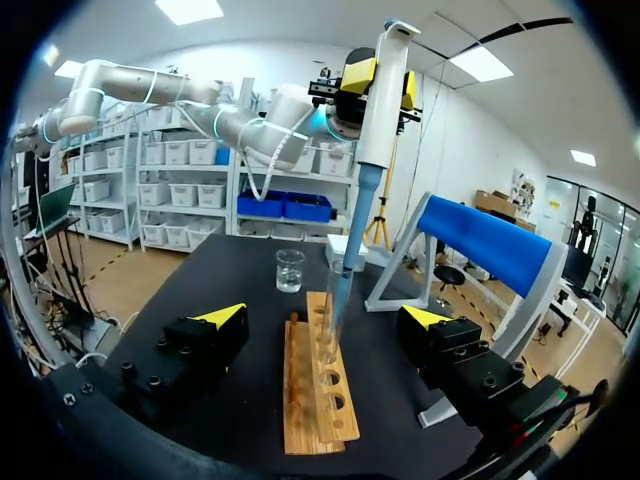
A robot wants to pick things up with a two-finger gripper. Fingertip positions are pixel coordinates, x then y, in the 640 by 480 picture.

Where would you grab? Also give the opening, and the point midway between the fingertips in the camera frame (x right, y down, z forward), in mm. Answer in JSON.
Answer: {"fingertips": [[271, 265], [308, 269]], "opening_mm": 85, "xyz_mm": [-78, 75, 470]}

